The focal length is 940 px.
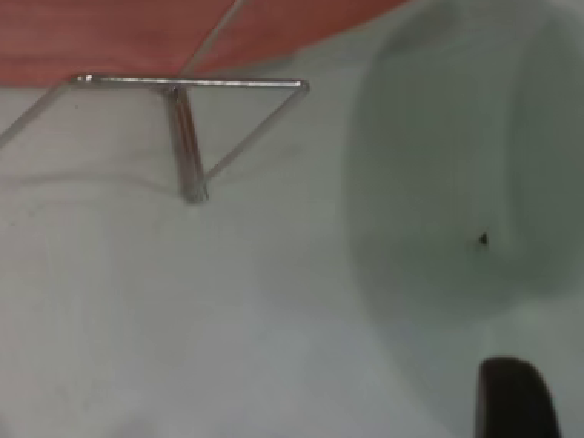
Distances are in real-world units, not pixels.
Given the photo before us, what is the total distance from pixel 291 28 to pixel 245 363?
11.2 centimetres

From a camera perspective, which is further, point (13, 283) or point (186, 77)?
point (186, 77)

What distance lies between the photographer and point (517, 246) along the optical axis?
0.384m

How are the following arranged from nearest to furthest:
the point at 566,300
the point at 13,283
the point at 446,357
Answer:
1. the point at 13,283
2. the point at 446,357
3. the point at 566,300

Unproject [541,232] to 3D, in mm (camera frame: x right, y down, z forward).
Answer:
(106, 6, 393)

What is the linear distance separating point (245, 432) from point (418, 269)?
0.094 meters

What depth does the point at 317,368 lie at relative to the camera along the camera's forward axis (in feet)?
1.072

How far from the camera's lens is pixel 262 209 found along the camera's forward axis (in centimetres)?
33.1

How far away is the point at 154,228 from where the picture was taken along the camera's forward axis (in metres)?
0.310

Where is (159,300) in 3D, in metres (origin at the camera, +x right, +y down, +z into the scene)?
(-0.042, 0.026, 0.305)

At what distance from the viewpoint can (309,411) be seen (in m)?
0.322

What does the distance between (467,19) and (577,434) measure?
0.179 m

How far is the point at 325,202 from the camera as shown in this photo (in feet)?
1.127

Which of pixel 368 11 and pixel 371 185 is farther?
pixel 371 185

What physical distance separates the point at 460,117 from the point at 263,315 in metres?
0.126

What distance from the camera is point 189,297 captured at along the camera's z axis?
310mm

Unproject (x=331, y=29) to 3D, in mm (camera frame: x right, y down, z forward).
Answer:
(13, -61, 303)

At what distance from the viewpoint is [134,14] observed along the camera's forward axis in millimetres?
299

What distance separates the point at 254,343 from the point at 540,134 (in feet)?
0.554

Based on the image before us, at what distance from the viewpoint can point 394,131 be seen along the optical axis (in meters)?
0.366

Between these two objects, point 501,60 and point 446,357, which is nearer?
point 446,357

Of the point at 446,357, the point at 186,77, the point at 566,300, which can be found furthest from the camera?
the point at 566,300

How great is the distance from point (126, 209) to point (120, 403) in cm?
6.1
